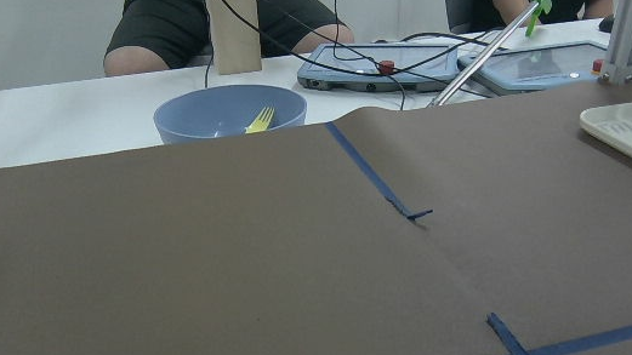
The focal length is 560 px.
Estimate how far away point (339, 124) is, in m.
0.646
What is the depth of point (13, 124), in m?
0.999
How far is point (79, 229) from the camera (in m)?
0.481
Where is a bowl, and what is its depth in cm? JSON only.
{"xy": [216, 112], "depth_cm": 79.5}
